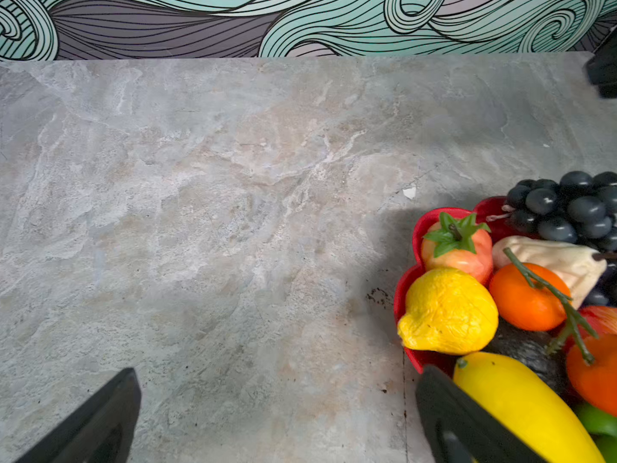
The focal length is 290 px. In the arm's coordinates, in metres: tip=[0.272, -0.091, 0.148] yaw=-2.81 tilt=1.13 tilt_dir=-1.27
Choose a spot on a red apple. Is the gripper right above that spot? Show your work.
Red apple: at (609, 319)
Going straight down, the gripper lands at: (265, 417)
Offset right in the image: about 0.241 m
Offset up in the image: about 0.048 m
Image right, in the arm's axes = (cos(yaw), sin(yaw)) = (cos(-2.81), sin(-2.81)) = (-0.946, -0.326)
Image up, in the arm's axes = (-sin(yaw), cos(yaw)) = (0.326, -0.946)
Move = offset right * image right + offset up * image up = 0.241 * (-0.946, -0.326) + 0.048 * (0.326, -0.946) = (-0.212, -0.124) m
New position = tip + move = (0.272, -0.091) + (-0.212, -0.124) = (0.060, -0.215) m
Distance to move = sqrt((-0.212)^2 + (-0.124)^2) = 0.246 m
Lined up (within 0.02 m)? 0.246 >= 0.02, so no
